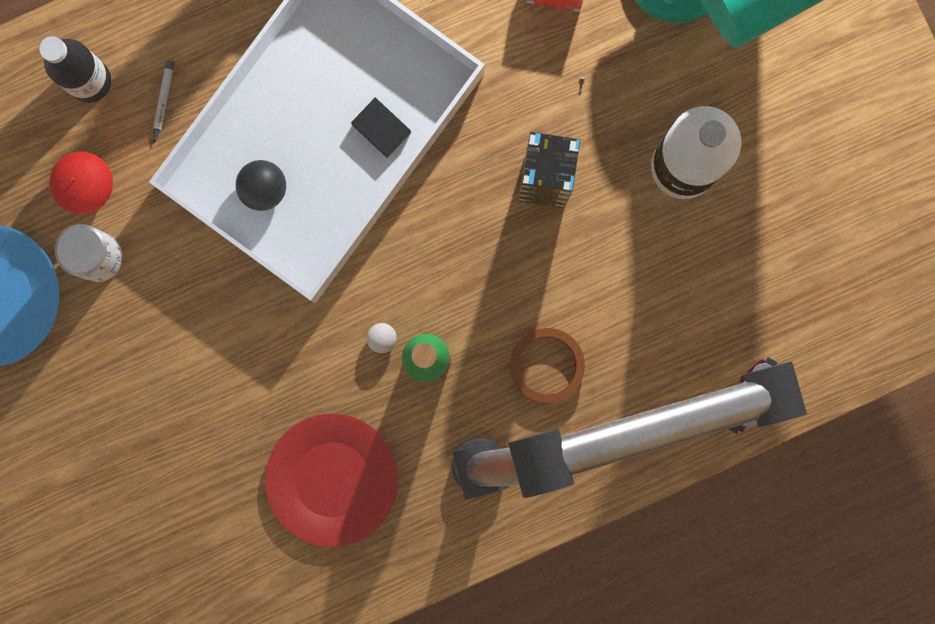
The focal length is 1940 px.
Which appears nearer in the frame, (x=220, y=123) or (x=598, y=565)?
(x=220, y=123)

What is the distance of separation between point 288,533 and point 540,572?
3.164ft

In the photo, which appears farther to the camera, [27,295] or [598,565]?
[598,565]

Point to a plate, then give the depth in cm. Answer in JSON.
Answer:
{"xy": [331, 480], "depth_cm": 256.3}

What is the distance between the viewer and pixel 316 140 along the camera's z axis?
8.485ft

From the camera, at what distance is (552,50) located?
2595mm

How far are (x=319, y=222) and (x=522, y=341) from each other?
1.027 ft

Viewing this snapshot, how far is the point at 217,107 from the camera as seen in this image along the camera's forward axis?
255.6cm

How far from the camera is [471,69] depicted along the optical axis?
2585mm

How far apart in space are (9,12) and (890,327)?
1750mm

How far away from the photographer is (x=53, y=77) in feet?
8.016

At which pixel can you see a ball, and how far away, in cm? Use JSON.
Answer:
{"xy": [261, 185], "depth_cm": 251.7}

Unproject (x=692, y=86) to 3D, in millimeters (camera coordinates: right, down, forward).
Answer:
(300, -301, 2592)

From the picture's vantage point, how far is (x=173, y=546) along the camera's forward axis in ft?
8.407

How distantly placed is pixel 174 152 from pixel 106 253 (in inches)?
6.38

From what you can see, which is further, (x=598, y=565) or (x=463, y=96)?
(x=598, y=565)

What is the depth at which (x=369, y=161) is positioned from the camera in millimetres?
2585

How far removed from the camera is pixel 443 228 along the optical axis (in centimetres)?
258.3

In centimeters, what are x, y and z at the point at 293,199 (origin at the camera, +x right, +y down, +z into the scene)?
(-23.2, -14.9, 258.2)
